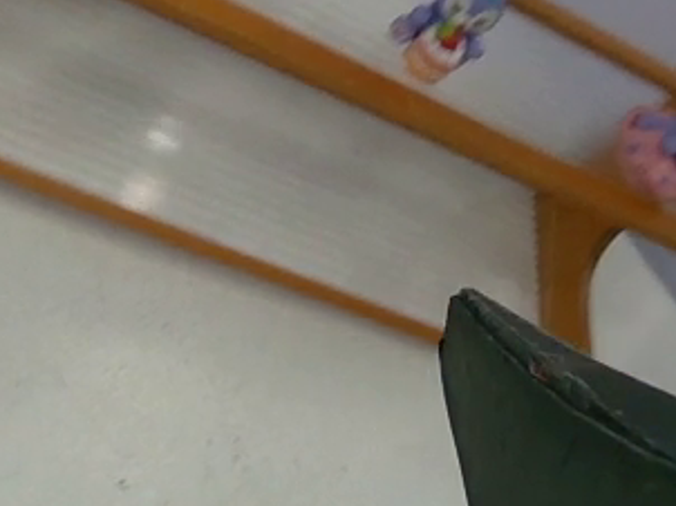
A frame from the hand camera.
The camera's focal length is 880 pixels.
(1) Is it point [545, 462] or point [296, 480] that's farther from the camera?
Solution: point [296, 480]
(2) Work out how far point [592, 500] is from the camera's viewpoint.
Solution: 9.4 cm
(3) depth from camera for point [433, 218]
Solution: 65.9 cm
(4) Find how much deeper point [674, 296] is than point [674, 222] in this image.
Solution: 26.8 cm
(5) Next, the distance between point [296, 480] and point [592, 500].
Solution: 43.8 cm
(6) Less than 27 cm from the camera: is that where point [10, 175] is? Answer yes or no.
Solution: no
(7) What's the straight distance from point [10, 175] over to point [674, 296]?
Solution: 58.3 cm
